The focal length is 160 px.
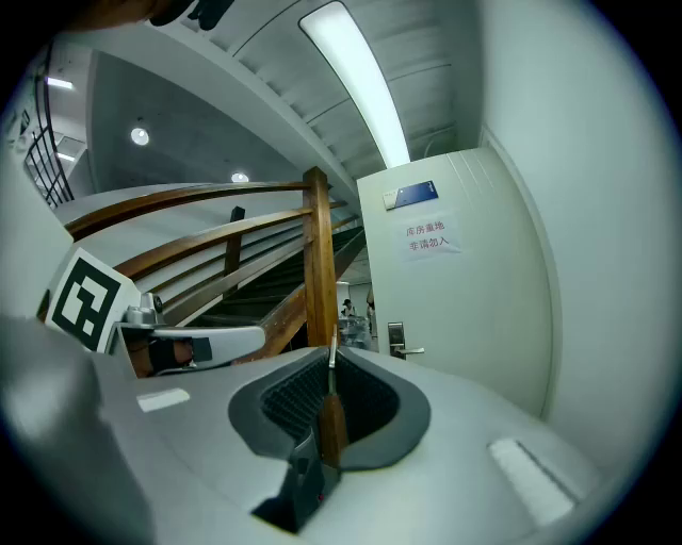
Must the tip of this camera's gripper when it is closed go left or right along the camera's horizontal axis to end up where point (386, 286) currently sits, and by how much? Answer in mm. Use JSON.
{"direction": "right", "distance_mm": 235}

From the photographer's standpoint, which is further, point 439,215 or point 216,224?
point 216,224

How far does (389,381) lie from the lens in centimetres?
6.3

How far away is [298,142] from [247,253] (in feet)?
5.308

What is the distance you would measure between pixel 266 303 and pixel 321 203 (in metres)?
0.820

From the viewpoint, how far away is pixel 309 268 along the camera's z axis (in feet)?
3.440

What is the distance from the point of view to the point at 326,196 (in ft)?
4.000

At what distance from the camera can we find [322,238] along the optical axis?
41.92 inches

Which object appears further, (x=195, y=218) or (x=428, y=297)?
(x=195, y=218)

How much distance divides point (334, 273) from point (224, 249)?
5.373ft

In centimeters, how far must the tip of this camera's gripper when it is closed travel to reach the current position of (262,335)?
7.2

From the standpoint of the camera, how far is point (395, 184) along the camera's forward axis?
0.832m

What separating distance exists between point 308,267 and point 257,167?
4.742ft

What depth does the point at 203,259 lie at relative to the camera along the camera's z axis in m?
1.552

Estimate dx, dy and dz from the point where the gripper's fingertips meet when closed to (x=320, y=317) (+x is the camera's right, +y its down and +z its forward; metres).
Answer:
(-0.120, 0.236, 0.854)

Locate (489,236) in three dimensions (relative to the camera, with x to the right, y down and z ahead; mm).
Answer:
(699, -159, 589)

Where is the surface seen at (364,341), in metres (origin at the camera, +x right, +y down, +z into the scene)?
(0.251, 0.736, 1.587)

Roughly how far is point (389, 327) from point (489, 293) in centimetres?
49.7

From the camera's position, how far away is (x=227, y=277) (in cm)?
54.2

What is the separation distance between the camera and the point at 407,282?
745 mm

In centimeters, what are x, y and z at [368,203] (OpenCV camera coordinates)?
(15.9, -39.2, 89.4)

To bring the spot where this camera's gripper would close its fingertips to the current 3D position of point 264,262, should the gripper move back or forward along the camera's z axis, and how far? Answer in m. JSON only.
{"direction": "forward", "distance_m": 0.591}

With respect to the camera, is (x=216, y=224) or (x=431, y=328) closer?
(x=431, y=328)

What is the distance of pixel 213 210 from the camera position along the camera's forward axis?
1.711m

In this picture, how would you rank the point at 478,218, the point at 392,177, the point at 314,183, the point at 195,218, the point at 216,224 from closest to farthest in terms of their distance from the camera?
the point at 478,218, the point at 392,177, the point at 314,183, the point at 195,218, the point at 216,224

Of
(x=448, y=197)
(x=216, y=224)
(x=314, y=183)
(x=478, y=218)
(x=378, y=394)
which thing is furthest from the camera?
(x=216, y=224)

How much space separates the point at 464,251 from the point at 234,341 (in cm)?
85.8
